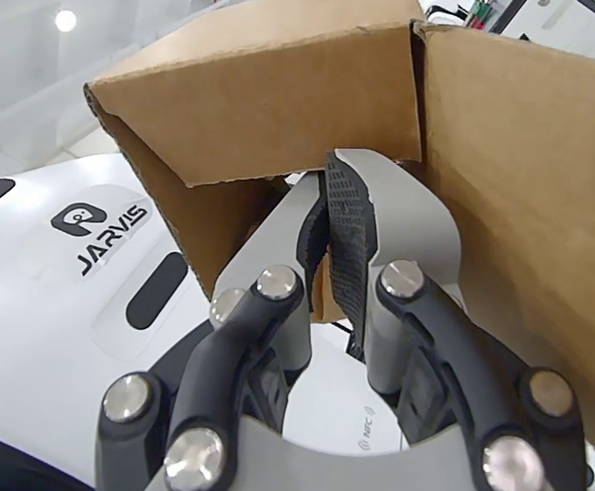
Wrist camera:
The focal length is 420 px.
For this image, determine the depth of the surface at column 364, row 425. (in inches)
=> I'd say 16.2 in.
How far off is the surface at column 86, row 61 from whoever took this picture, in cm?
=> Roughly 519.8 cm from the viewpoint.
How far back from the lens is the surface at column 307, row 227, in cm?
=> Roughly 10.8 cm from the viewpoint.
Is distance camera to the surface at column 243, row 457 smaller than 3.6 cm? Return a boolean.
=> False
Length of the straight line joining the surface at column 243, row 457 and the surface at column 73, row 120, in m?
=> About 6.185 m apart.
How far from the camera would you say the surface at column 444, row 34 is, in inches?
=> About 3.4 in.
